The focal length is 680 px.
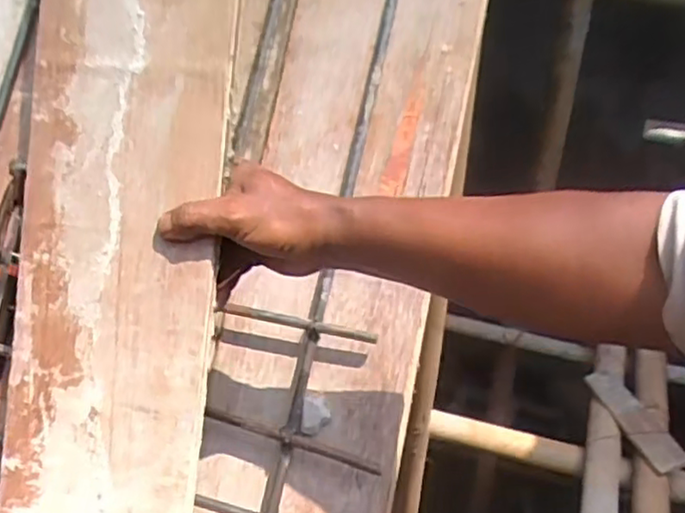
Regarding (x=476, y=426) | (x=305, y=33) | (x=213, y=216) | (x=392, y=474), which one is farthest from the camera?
(x=476, y=426)

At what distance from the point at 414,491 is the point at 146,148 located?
5.111ft

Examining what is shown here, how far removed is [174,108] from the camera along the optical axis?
48.1cm

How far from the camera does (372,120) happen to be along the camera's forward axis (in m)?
0.644

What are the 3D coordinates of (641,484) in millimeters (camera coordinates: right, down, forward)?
(701, 535, 1554)

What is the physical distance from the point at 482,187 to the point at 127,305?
137.9cm

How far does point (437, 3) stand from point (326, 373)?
0.362 meters

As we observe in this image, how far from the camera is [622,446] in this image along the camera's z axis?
5.376ft

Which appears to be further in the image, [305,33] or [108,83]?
[305,33]

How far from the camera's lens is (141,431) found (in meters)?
0.491

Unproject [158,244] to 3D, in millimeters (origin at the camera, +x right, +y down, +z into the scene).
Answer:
(-128, -9, 481)

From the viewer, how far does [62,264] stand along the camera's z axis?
505 millimetres

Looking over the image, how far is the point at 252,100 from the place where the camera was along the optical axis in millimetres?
679

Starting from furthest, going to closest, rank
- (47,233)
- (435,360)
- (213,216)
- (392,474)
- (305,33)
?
(435,360)
(305,33)
(392,474)
(47,233)
(213,216)

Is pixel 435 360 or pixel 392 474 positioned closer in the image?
pixel 392 474

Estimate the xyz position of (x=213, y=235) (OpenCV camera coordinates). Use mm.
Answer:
(-87, -14, 466)

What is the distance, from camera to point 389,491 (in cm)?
59.6

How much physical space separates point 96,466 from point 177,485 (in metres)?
0.064

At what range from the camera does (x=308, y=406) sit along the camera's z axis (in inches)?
24.00

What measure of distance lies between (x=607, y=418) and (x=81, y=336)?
1.521 meters

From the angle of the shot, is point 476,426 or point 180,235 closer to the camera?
point 180,235

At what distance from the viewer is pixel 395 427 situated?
58.2 centimetres

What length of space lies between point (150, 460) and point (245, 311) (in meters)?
0.173
